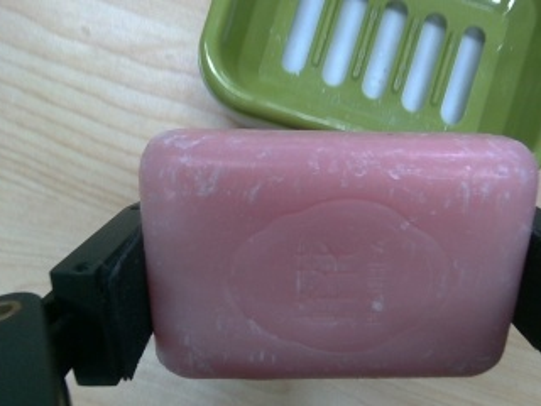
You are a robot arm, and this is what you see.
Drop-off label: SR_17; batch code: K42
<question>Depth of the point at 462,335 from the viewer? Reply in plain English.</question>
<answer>The camera depth at the point at 462,335 is 7.2cm.</answer>
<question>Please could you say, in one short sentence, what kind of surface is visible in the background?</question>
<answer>It is a light-coloured surface with a wood grain.</answer>
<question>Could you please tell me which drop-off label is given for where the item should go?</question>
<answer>The label is SR_17.</answer>
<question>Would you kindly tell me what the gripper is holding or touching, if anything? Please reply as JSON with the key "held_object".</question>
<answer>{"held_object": "pink bar of soap"}</answer>
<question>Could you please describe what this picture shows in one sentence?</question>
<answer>A pink bar of soap with an embossed oval design sits between two black gripper fingers, with a green slotted soap dish behind it on a light wood-grain surface.</answer>
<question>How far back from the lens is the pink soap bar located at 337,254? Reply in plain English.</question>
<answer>From where the picture was taken, the pink soap bar located at 337,254 is about 6.9cm away.</answer>
